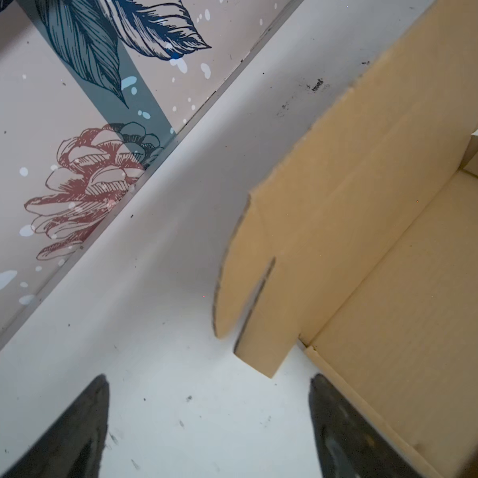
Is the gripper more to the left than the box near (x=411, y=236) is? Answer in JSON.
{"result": true}
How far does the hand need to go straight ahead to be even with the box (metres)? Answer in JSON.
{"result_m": 0.208}
